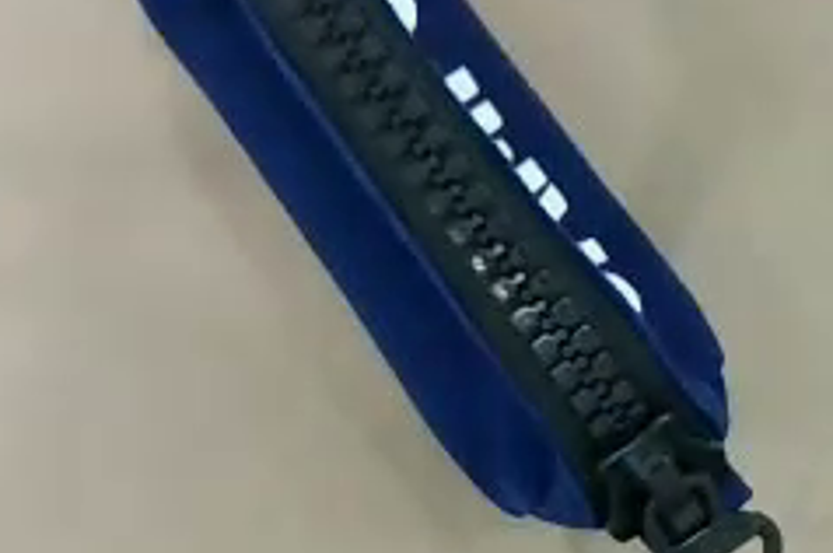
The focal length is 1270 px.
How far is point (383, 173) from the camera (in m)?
0.27
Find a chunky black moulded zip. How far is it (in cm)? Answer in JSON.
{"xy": [649, 467], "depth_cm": 28.4}
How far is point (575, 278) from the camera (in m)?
0.28
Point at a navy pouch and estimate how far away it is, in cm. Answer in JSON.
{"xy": [551, 348], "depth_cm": 27.4}
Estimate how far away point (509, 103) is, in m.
0.35
